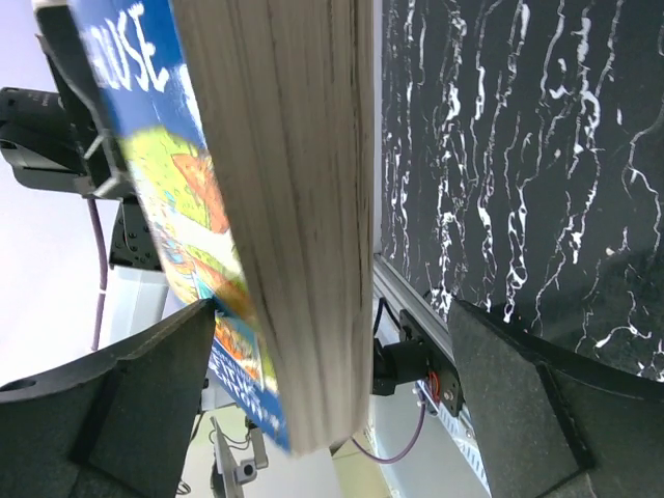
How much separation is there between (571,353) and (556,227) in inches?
11.46

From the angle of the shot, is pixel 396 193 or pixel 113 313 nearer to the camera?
pixel 113 313

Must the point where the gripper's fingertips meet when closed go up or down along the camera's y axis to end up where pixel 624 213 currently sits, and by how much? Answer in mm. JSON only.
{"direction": "up", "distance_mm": 48}

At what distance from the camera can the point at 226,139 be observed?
0.340 feet

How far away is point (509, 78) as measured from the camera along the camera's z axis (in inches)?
14.79

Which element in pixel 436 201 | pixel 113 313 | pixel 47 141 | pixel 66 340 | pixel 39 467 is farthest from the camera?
pixel 66 340

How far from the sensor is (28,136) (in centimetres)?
27.2

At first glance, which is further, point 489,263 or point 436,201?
point 436,201

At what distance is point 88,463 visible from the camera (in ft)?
0.237

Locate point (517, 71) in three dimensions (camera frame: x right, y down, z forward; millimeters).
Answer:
(164, -166, 365)

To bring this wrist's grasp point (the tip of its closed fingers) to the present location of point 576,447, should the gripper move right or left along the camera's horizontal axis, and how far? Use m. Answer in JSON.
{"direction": "right", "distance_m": 0.044}

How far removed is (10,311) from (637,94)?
38.35 inches

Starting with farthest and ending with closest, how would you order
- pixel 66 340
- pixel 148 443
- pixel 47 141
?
1. pixel 66 340
2. pixel 47 141
3. pixel 148 443

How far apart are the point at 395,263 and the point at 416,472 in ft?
1.349

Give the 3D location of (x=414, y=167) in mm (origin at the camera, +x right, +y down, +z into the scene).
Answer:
(116, -127, 602)

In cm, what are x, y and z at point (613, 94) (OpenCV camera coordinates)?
(19.2, -11.0, 27.8)

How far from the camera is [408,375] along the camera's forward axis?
24.08 inches

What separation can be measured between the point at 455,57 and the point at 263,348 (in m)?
0.438

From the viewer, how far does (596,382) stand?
72 mm

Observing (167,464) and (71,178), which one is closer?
(167,464)

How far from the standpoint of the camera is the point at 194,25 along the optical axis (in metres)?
0.091

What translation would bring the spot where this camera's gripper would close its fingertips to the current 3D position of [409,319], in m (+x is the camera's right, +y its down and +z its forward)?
(0.125, 0.091, 0.536)

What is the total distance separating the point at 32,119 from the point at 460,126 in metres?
0.404

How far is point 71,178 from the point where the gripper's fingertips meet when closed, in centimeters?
26.1

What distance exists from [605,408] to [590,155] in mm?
298

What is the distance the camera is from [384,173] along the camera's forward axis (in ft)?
2.381

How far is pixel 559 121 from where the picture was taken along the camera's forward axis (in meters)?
0.326
